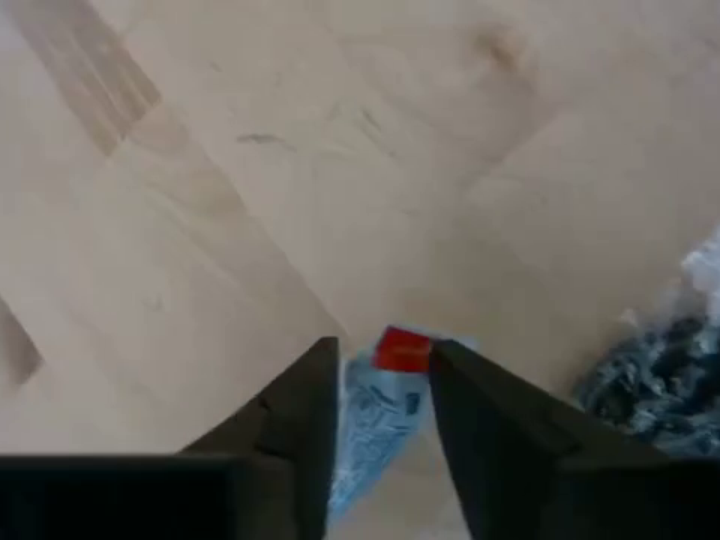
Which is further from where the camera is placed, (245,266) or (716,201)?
(245,266)

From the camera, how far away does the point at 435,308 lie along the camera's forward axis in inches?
4.92

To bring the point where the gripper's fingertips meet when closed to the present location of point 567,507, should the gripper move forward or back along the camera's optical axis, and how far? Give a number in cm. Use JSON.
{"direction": "back", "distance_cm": 5.4}

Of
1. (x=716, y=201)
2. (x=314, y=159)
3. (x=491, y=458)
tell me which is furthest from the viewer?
(x=314, y=159)

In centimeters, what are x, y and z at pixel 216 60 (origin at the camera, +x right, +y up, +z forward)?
(-4.0, 5.8, 13.4)

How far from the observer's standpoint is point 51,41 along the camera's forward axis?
149 mm

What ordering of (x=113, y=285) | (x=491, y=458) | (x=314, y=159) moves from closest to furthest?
(x=491, y=458), (x=314, y=159), (x=113, y=285)

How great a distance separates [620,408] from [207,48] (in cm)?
13.7

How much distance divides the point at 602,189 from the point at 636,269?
19mm

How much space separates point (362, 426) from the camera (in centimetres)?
11.3

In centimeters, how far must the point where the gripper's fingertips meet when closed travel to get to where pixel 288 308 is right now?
3.8

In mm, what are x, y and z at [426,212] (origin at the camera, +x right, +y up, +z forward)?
(16, 14, 123)

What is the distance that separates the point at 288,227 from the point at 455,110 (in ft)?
0.172

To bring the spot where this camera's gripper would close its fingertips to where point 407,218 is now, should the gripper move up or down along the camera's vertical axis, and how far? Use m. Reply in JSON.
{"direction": "up", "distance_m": 0.032}

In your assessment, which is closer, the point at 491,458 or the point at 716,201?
the point at 491,458

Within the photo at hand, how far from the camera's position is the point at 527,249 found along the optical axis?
117 mm

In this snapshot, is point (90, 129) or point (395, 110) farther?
point (90, 129)

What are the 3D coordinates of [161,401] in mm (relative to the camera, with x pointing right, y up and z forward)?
(-65, -43, 154)

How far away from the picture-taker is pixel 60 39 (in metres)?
0.148

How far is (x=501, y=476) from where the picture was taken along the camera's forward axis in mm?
72

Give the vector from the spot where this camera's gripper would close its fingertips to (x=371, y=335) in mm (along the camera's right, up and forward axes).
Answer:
(-2, 2, 21)

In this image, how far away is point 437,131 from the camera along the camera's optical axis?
12.0 cm

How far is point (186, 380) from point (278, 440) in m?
0.100

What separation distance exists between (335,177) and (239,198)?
2.9 centimetres

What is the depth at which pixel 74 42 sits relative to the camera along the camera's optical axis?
14.6cm

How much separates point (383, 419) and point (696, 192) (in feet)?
0.275

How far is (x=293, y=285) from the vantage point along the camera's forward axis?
13.6 cm
